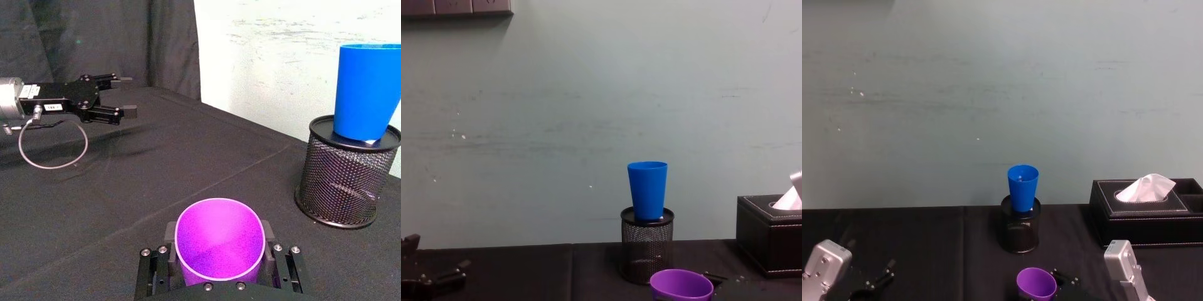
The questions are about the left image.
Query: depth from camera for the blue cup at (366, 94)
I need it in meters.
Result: It's 0.21 m away.
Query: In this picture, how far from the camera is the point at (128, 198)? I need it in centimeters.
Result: Estimated at 32 cm.
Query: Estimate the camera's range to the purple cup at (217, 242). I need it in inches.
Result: I'd say 7 in.
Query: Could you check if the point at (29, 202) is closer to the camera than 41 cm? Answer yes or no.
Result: Yes.
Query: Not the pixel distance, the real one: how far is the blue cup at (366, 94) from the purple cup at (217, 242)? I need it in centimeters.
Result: About 18 cm, straight-line.
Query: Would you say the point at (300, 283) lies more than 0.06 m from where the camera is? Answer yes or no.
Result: Yes.
